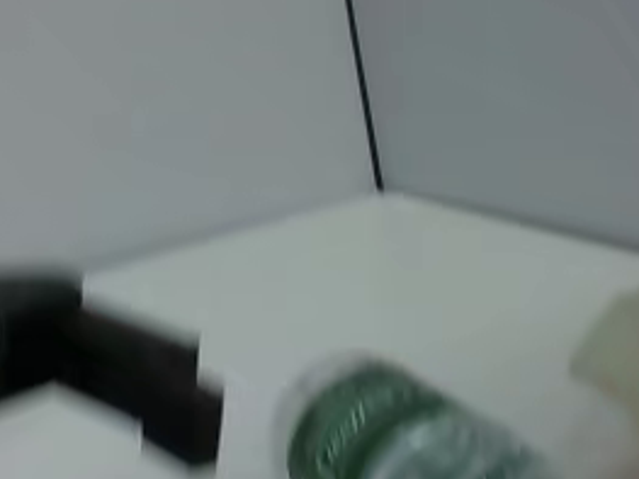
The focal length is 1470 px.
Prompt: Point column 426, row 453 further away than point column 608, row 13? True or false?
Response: False.

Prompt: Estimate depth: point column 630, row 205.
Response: 753 millimeters.

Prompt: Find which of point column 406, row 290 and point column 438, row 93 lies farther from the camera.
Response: Point column 438, row 93.

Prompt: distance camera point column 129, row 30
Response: 879 millimeters.

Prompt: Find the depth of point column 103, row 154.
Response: 887 millimeters.

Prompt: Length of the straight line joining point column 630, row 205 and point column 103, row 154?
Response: 320 millimeters.

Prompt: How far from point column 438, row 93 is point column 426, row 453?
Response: 476 millimeters.

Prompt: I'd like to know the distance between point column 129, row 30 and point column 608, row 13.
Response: 299 millimeters.

